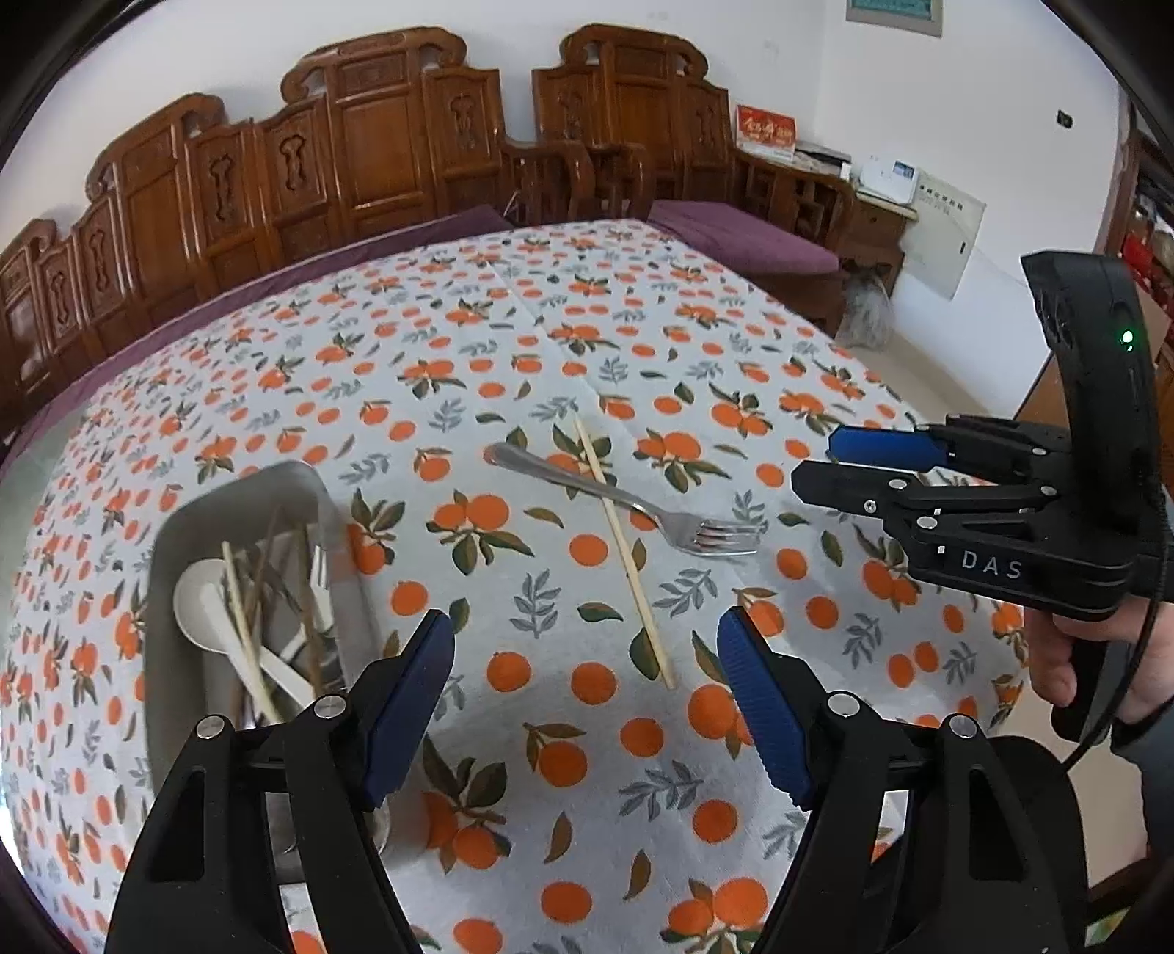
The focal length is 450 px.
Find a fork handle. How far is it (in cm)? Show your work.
Position in the image: (503, 455)
Opposite edges: (488, 448), (658, 514)
Span in pixels = √((658 − 488)² + (514 − 448)²) = 182 px
Actual span ≈ 11.7 cm
Distance from the camera = focal length × actual span / span in pixels = 450 × 11.7 / 182 = 28.9 cm
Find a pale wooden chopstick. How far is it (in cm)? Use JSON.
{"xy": [596, 472], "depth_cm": 28.1}
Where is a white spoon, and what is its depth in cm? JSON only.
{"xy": [210, 627], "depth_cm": 17.4}
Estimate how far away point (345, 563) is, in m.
0.21
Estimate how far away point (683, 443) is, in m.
0.30
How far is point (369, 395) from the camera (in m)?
0.33
